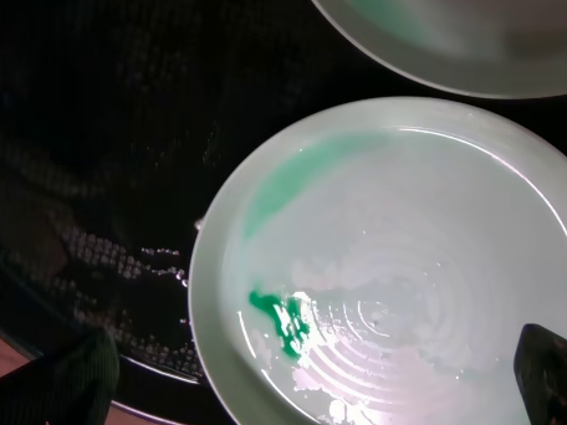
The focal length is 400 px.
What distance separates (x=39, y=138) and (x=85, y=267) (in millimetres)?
70

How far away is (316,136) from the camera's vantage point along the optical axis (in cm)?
17.0

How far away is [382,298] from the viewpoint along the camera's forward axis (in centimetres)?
18.4

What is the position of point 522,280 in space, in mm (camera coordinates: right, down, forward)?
(102, 29, 165)

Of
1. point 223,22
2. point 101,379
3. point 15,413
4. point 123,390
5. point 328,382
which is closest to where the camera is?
point 15,413

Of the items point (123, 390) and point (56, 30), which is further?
point (123, 390)

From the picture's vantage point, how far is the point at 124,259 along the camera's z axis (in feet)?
0.713

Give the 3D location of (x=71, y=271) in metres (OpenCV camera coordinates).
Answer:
(-0.115, 0.032, 0.226)

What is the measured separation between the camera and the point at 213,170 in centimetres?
19.4

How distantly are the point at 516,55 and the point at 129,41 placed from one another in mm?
163

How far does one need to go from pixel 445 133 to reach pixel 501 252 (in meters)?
0.057

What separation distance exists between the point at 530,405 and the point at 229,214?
0.443 ft

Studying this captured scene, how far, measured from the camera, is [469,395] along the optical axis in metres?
0.181

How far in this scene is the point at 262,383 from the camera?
20.6 cm

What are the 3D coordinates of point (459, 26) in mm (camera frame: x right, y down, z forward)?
(70, -74, 155)

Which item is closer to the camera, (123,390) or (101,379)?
(101,379)

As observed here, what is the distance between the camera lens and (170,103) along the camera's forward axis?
18.8 cm

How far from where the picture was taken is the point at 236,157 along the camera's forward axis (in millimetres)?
190

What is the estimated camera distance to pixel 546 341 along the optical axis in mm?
81

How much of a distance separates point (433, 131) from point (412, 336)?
3.68 inches

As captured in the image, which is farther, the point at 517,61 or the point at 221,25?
the point at 221,25

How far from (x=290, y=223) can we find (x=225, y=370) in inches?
3.16

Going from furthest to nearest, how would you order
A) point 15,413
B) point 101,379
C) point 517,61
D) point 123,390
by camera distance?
point 123,390, point 517,61, point 101,379, point 15,413
